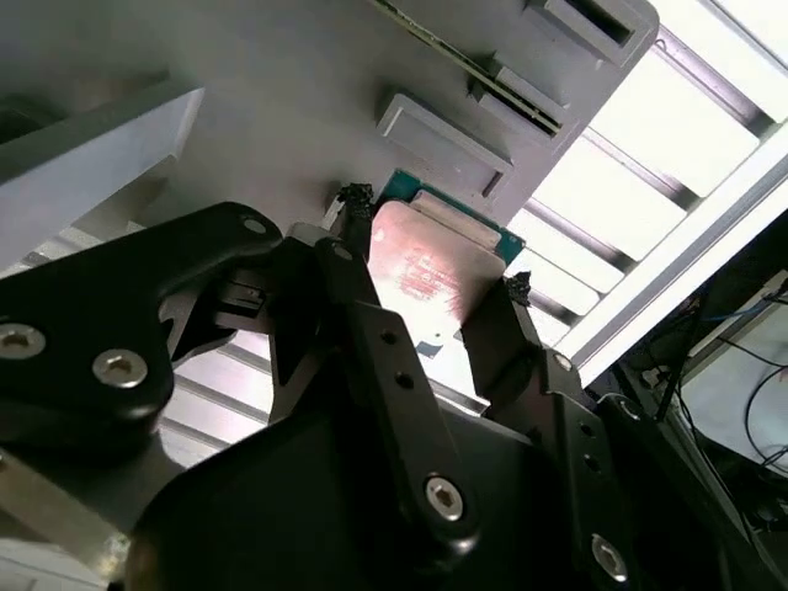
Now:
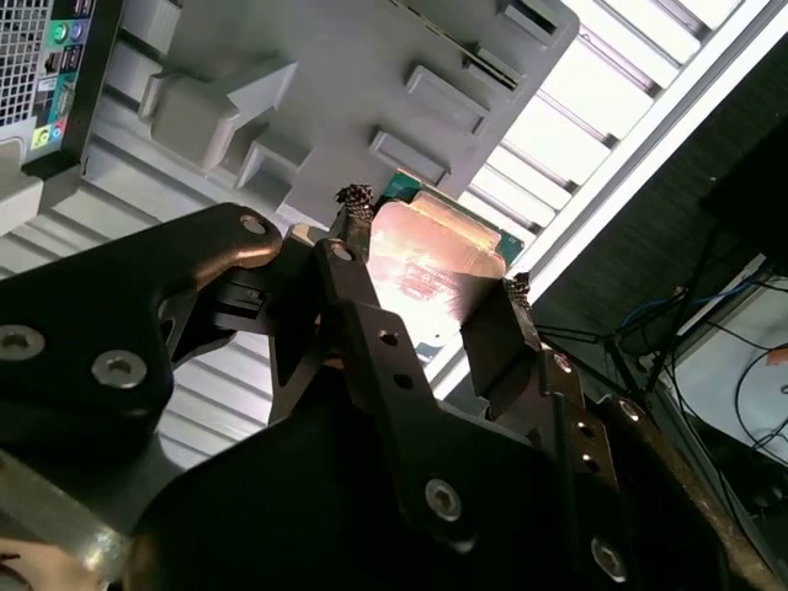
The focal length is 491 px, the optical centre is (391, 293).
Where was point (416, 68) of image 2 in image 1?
[394, 98]
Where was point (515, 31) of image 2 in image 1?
[554, 36]
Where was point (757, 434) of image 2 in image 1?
[767, 450]
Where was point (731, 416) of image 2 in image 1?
[740, 433]
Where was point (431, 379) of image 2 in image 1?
hidden
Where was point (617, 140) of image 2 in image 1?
[697, 199]
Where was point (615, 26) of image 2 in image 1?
[712, 27]
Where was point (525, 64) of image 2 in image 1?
[566, 89]
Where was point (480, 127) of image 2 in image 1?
[496, 187]
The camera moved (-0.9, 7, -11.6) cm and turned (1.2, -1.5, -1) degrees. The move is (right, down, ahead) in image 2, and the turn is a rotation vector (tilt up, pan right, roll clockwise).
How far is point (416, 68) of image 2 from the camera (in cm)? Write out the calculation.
Match in image 1: (394, 98)
Lens distortion: small
Without the rotation = (394, 98) rotated by (-1.2, 1.5, 1) degrees = (410, 110)
Shift in y = 110 - 68 = 42 px
Pixels from centre = 110 - 293 = -183 px
Depth = (focal length * move down - pixels from centre * move ahead) / shift = (491 * 7 - (-183) * (-11.6)) / 42 = (3437 - 2122.8) / 42 = 1314.2 / 42 = 31.3 cm
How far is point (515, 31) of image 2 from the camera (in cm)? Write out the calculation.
Match in image 1: (554, 36)
Lens distortion: small
Without the rotation = (554, 36) rotated by (-1.2, 1.5, 1) degrees = (571, 50)
Shift in x = 571 - 515 = 56 px
Pixels from centre = 571 - 391 = 180 px
Depth = (focal length * move right - pixels from centre * move ahead) / shift = (491 * (-0.9) - 180 * (-11.6)) / 56 = (-441.9 - (-2088)) / 56 = 1646.1 / 56 = 29.4 cm
